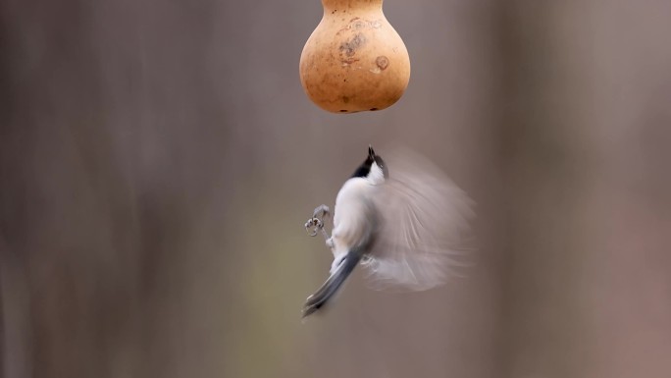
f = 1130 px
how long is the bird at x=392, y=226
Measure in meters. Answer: Around 0.125 metres.
